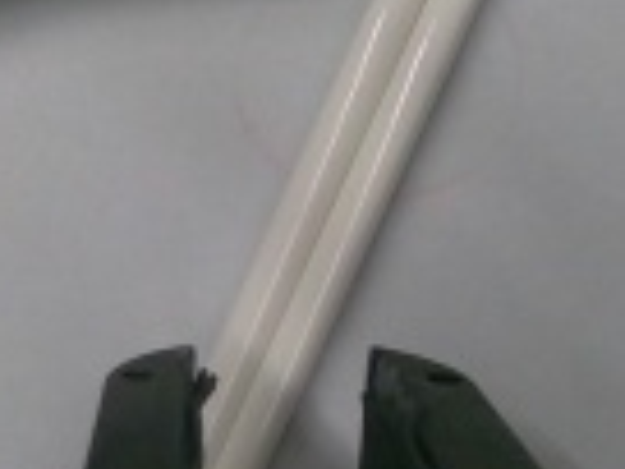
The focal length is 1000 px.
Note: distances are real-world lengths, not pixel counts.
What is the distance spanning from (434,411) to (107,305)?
0.056 m

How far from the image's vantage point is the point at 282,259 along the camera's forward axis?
13.1 centimetres

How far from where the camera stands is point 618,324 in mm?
127

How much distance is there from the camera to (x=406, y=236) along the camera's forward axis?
0.132 meters

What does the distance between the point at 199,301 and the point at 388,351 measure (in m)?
0.027

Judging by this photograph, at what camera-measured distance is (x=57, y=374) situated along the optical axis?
0.410 ft

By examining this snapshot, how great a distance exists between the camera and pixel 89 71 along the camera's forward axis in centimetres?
14.4

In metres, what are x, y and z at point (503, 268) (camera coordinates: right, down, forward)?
(0.023, 0.005, 0.130)

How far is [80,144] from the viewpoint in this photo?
139 millimetres

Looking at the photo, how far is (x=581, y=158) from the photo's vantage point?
0.137 m

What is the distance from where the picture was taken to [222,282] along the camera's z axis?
0.130 m

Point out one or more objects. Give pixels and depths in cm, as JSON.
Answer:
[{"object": "chopsticks", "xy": [356, 126], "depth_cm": 13.9}]

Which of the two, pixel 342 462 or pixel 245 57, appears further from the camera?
pixel 245 57

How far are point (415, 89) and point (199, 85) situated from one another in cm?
3.0

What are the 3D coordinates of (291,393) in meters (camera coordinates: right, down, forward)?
(-0.003, 0.020, 0.123)
